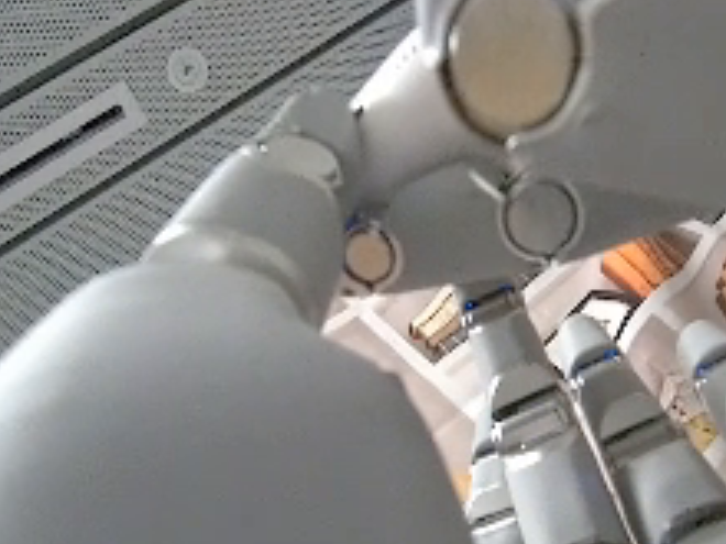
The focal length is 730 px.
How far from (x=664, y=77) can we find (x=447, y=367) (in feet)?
2.463

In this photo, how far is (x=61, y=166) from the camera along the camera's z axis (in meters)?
1.414

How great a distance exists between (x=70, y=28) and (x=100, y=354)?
1393mm

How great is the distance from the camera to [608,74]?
6.5 cm

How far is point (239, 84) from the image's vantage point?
1.497 metres

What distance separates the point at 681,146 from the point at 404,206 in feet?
0.274

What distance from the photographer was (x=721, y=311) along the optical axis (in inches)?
29.08

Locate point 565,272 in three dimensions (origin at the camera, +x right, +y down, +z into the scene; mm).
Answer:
(243, 1, 846)

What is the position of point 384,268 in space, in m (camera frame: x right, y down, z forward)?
(0.005, 0.000, 0.148)

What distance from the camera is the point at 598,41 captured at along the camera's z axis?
65 millimetres

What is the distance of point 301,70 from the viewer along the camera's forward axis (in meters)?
1.544

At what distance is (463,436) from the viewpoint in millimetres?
728

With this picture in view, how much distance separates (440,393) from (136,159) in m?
0.902

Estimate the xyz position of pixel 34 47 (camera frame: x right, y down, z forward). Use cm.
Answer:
(-50.8, -31.8, 132.5)

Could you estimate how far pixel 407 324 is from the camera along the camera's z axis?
2.851ft

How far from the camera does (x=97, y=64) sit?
1374 millimetres
